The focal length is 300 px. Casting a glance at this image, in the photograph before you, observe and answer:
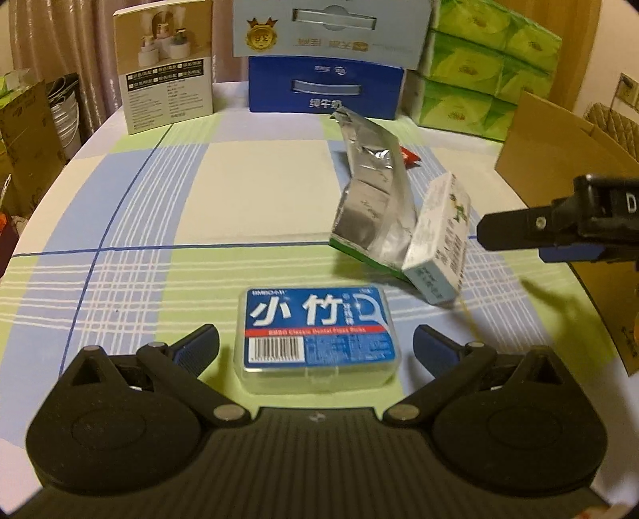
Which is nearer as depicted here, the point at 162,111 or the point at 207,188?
the point at 207,188

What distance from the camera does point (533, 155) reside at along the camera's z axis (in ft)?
0.941

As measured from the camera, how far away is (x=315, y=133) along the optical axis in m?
0.367

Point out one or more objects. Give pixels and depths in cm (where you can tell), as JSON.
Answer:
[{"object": "silver foil pouch", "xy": [370, 200], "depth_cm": 20.8}, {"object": "white ointment carton", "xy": [439, 239], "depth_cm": 19.2}, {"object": "checked tablecloth", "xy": [160, 223], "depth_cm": 23.3}, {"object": "clear floss-pick box", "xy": [317, 337]}]

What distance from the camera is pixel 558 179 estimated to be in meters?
0.253

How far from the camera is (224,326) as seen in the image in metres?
0.178

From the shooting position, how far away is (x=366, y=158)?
0.735 feet

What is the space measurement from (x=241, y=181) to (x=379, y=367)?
22.1 centimetres

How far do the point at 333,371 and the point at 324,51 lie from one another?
0.400 meters

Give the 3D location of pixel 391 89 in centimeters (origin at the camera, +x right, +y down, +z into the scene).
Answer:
(11.3, -25.2, 39.4)

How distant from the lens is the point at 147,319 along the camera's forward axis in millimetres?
173

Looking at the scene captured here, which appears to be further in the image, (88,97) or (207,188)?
(88,97)

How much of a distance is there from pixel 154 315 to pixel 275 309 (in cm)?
9.5

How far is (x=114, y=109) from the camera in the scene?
3.517ft

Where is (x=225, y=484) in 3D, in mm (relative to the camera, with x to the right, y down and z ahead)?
(-16, 40, 39)

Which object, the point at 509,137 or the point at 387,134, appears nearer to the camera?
the point at 387,134

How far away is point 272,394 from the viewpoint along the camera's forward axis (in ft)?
0.489

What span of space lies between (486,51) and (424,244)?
389 millimetres
